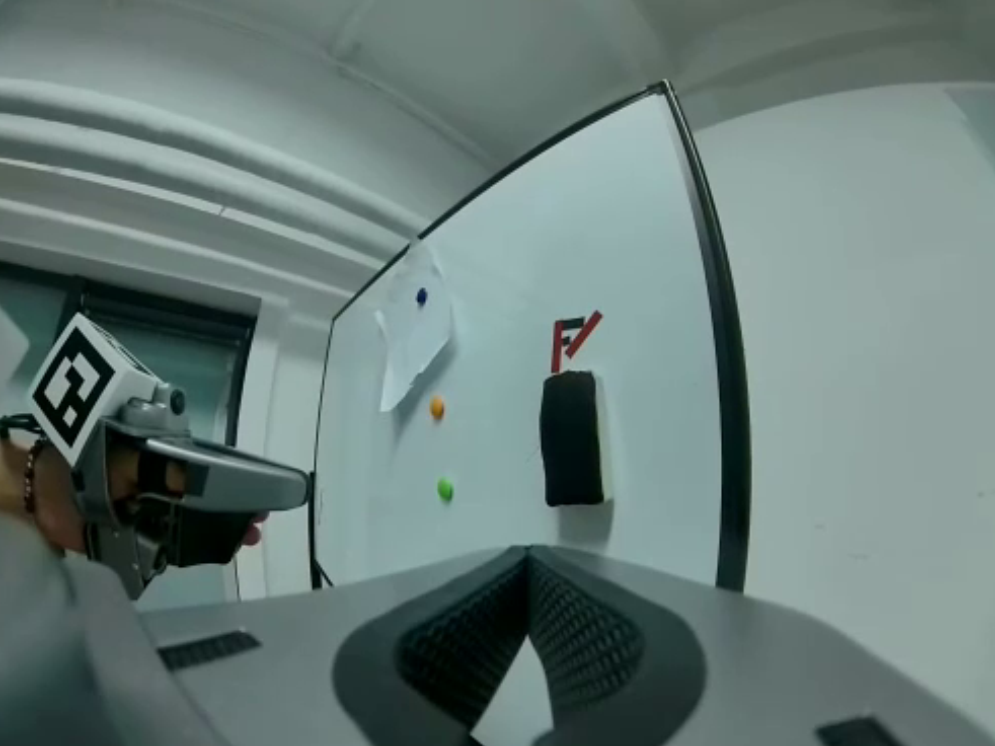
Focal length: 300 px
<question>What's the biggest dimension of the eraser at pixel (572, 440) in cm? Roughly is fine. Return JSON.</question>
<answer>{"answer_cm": 11}</answer>
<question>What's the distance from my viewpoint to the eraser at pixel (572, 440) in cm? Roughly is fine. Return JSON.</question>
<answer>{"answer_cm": 25}</answer>
